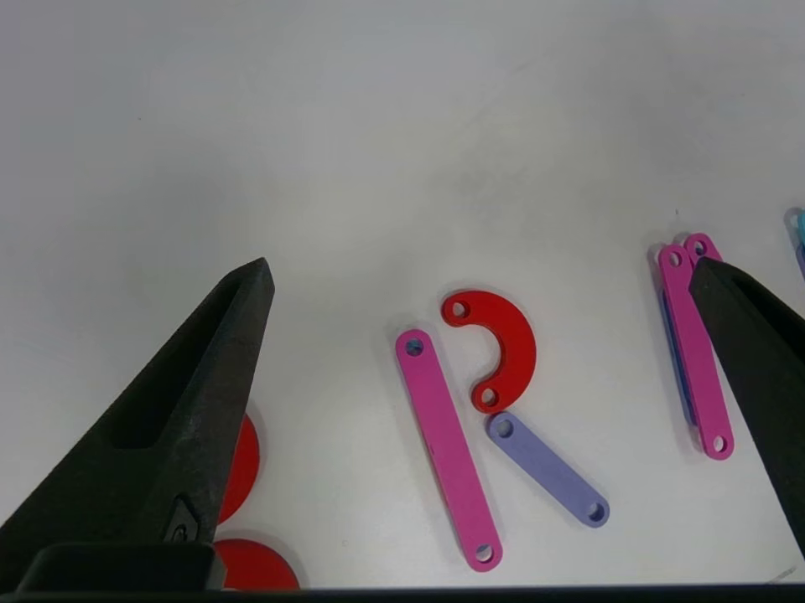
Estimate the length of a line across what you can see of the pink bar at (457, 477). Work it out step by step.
True size ≈ 13.2 cm
Edge pixels: (408, 330), (488, 570)
Size in pixels = √((488 − 408)² + (570 − 330)²) = 253 px
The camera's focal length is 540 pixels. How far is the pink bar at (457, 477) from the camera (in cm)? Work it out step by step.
Depth = focal length × true size ÷ size in pixels = 540 × 13.2 ÷ 253 = 28.2 cm
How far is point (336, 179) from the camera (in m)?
0.300
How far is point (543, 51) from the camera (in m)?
0.340
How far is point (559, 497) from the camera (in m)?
0.297
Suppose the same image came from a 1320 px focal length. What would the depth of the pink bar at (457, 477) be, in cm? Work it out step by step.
Depth = focal length × true size ÷ size in pixels = 1320 × 13.2 ÷ 253 = 68.9 cm
